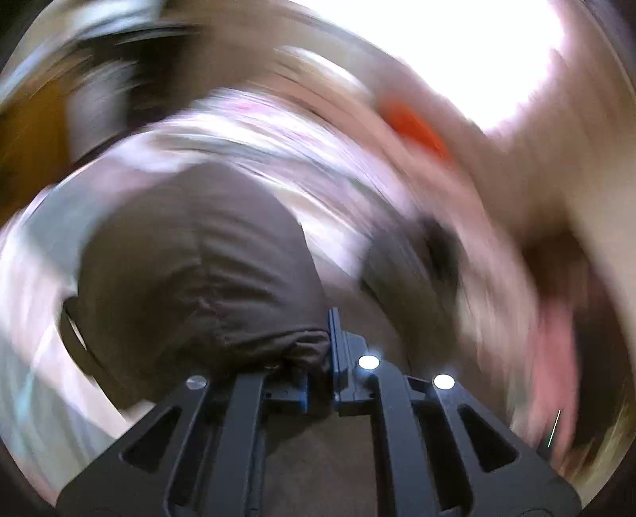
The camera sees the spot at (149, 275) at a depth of 6.5cm.
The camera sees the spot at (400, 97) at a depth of 104.1cm.
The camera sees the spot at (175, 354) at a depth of 6.5cm.
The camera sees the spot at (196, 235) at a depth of 7.6cm.
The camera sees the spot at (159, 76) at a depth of 95.5cm.
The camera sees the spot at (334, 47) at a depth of 97.7cm.
